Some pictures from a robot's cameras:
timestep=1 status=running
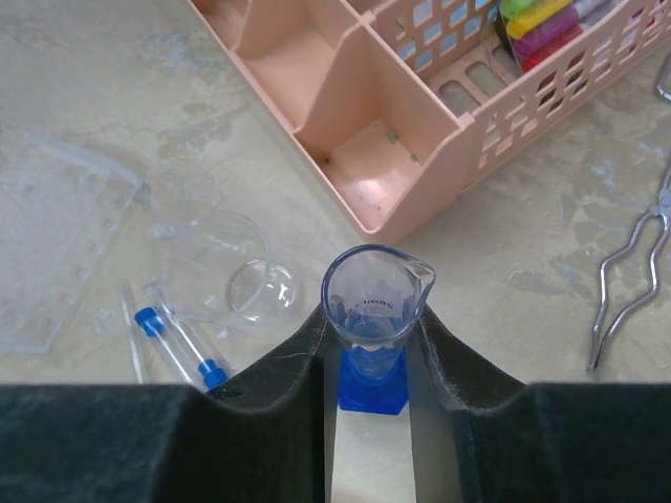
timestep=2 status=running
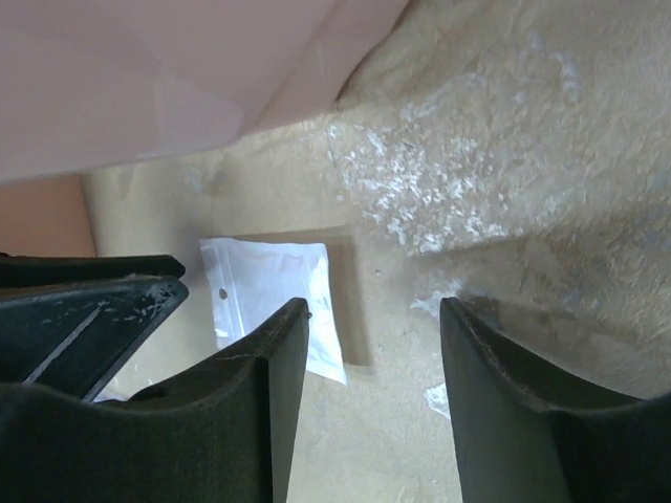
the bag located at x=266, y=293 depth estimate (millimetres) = 219
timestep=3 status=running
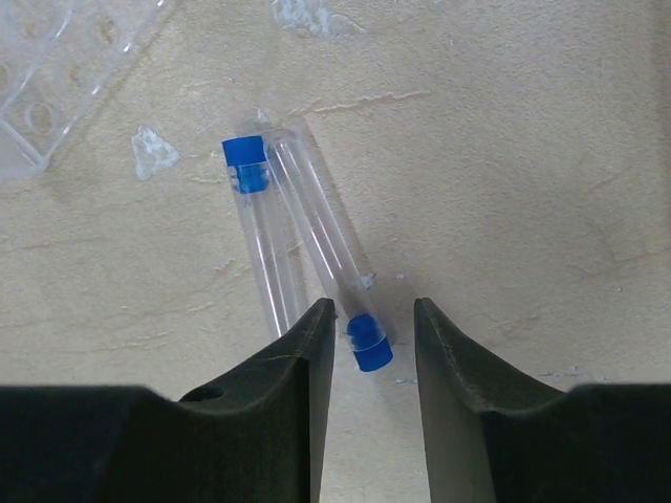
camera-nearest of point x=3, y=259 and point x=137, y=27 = point x=137, y=27
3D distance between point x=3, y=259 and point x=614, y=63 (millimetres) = 225
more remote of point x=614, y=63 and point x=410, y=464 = point x=410, y=464
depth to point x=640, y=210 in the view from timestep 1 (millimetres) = 266
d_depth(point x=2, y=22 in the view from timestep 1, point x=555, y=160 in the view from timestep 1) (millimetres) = 131
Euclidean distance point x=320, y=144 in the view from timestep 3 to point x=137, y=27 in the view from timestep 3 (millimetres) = 69
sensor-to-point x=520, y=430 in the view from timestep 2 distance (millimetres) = 63
